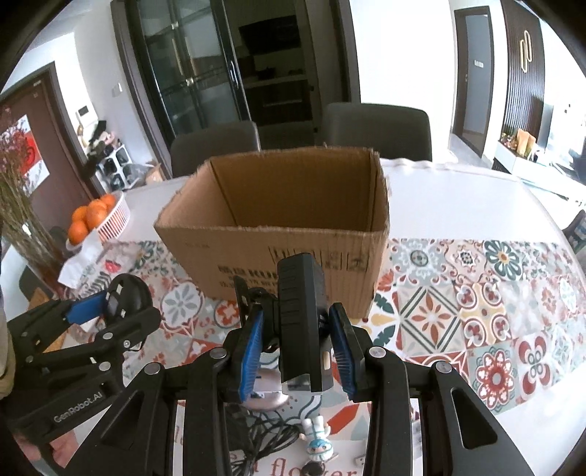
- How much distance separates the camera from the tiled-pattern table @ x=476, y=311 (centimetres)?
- It's about 22.9 centimetres away.
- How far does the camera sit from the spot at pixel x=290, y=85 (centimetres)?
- About 246.0 centimetres from the camera.
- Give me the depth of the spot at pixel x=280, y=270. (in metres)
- Around 0.116 metres.
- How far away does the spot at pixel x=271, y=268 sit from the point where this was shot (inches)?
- Close to 8.2 inches.
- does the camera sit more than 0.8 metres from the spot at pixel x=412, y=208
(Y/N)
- N
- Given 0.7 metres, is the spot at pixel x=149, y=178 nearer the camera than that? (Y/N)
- N
